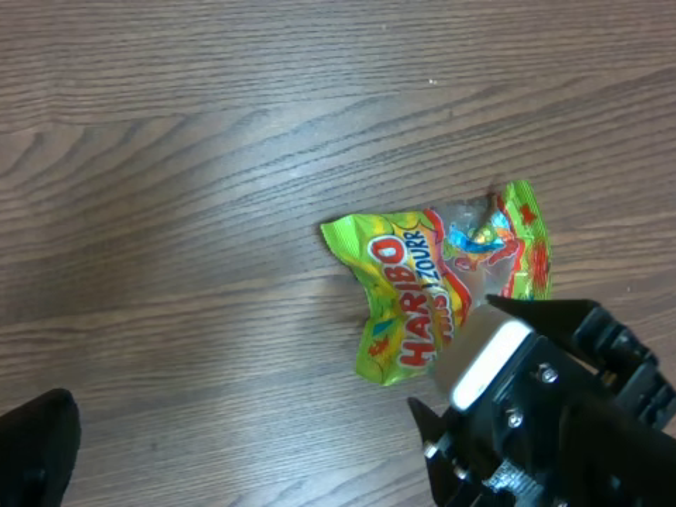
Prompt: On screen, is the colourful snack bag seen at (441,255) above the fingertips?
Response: Yes.

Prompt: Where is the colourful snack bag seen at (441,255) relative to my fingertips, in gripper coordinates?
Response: The gripper should go 8.8 centimetres to the right, 6.7 centimetres down and 21.3 centimetres forward.

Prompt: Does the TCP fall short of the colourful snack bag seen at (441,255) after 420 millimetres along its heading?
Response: No

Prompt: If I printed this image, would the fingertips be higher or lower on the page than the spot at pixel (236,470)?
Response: In the image, the fingertips appear higher than the spot at pixel (236,470).

